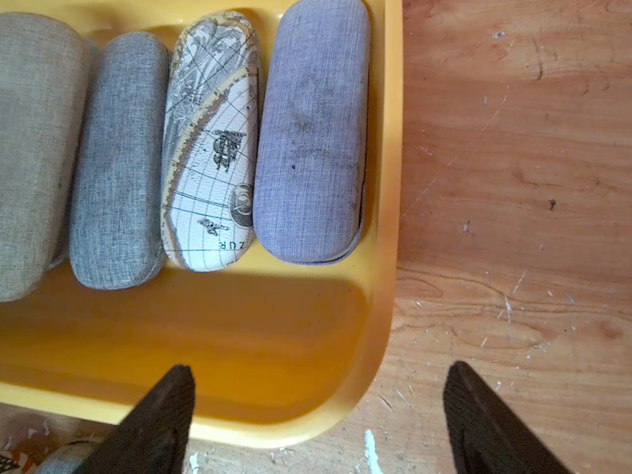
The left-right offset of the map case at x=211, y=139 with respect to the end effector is 6.6cm left.
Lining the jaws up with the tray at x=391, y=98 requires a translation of 2.9cm right and 5.3cm up.
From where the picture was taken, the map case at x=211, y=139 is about 20.1cm away.
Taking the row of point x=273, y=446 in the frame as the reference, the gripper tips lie above it.
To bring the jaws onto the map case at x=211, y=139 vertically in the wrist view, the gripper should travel 2.1cm up.
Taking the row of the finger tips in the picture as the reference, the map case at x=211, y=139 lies above it.
